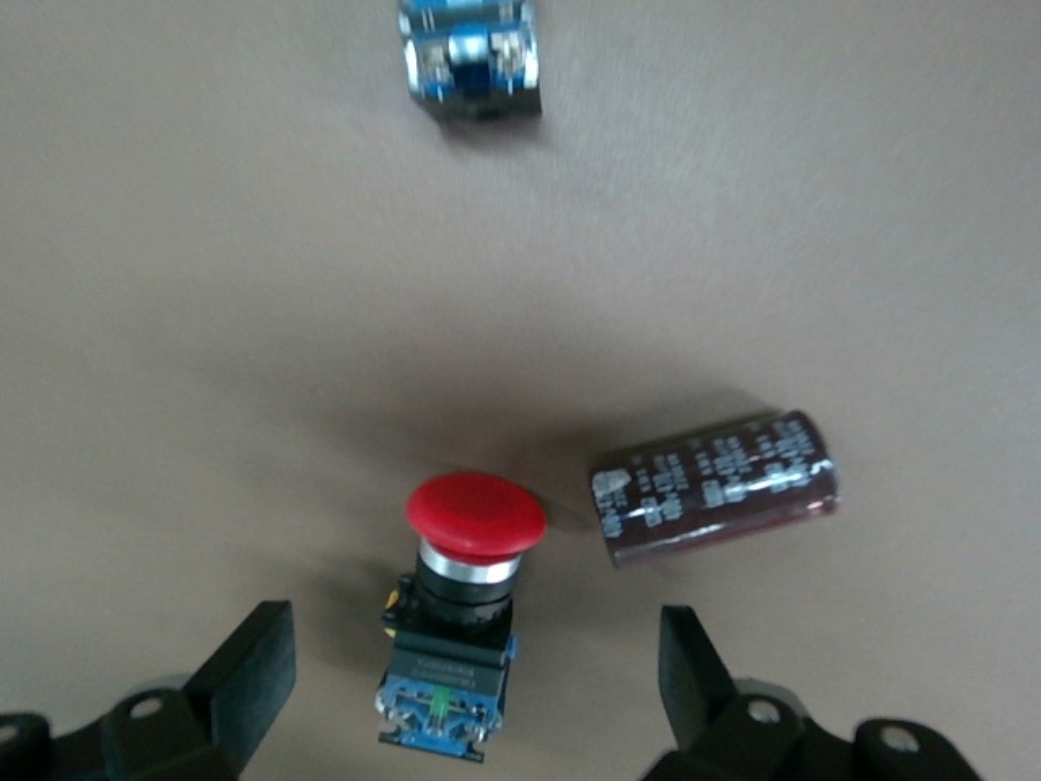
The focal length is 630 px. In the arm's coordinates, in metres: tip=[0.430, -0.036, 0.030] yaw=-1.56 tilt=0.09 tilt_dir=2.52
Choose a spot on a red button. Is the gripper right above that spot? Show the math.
Red button: pixel (475, 516)
Going straight down, the gripper lands at: (485, 609)
Offset right in the image ≈ -0.003 m
Offset up in the image ≈ 0.026 m
Image right, in the arm's axes = (cos(yaw), sin(yaw)) = (cos(-1.56), sin(-1.56)) = (0.011, -1.000)
Image up, in the arm's axes = (-sin(yaw), cos(yaw)) = (1.000, 0.011)
Move = offset right × image right + offset up × image up = -0.003 × (0.011, -1.000) + 0.026 × (1.000, 0.011) = (0.026, 0.003) m
Goal = tip + move = (0.430, -0.036) + (0.026, 0.003) = (0.456, -0.033) m
Distance to move = √(0.026² + 0.003²) = 0.026 m
Lined up (within 0.02 m)? 0.026 ≥ 0.02, so no
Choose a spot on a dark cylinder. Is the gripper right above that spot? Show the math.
Dark cylinder: pixel (703, 487)
Going straight down, the gripper lands at: (485, 609)
Offset right in the image ≈ 0.057 m
Offset up in the image ≈ 0.034 m
Image right, in the arm's axes = (cos(yaw), sin(yaw)) = (cos(-1.56), sin(-1.56)) = (0.011, -1.000)
Image up, in the arm's axes = (-sin(yaw), cos(yaw)) = (1.000, 0.011)
Move = offset right × image right + offset up × image up = 0.057 × (0.011, -1.000) + 0.034 × (1.000, 0.011) = (0.035, -0.057) m
Goal = tip + move = (0.430, -0.036) + (0.035, -0.057) = (0.465, -0.093) m
Distance to move = √(0.035² + (-0.057)²) = 0.067 m
Lined up (within 0.02 m)? 0.067 ≥ 0.02, so no
